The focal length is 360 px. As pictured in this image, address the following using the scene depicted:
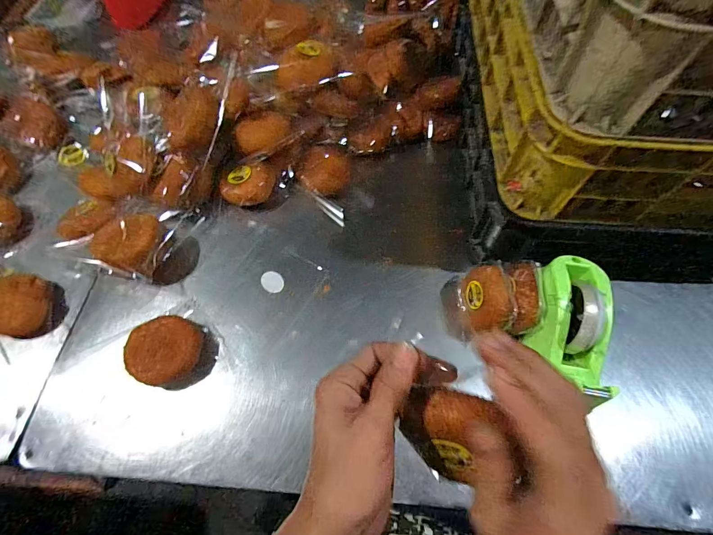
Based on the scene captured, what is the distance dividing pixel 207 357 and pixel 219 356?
0.02 meters

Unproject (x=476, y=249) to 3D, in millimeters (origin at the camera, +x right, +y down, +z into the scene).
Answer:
(193, -29, 578)

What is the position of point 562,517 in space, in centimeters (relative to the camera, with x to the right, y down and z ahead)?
(9.1, 11.0, 15.9)

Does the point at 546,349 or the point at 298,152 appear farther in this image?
the point at 298,152

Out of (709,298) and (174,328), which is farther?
(709,298)

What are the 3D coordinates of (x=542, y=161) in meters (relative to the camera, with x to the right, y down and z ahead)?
(0.201, -0.114, 0.389)

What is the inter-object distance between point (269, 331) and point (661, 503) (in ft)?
1.74

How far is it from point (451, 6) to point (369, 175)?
0.49 m

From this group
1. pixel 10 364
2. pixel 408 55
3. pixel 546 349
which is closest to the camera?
pixel 546 349

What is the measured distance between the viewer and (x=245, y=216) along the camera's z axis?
1.946 ft

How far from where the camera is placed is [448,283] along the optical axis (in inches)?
21.95

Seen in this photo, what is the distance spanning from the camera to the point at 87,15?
874 mm

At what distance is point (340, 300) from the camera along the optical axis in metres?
0.54

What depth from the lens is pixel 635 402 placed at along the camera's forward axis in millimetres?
486

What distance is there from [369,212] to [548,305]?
0.31 metres

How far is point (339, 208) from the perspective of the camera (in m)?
0.62

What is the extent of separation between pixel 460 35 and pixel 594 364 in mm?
670

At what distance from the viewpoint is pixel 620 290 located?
1.816ft

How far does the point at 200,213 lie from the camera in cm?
57.4

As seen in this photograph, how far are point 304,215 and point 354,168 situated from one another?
128mm

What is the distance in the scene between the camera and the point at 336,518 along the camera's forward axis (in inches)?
7.65

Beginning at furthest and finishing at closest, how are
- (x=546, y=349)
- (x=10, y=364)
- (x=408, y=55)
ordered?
(x=408, y=55)
(x=10, y=364)
(x=546, y=349)

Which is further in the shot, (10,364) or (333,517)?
(10,364)
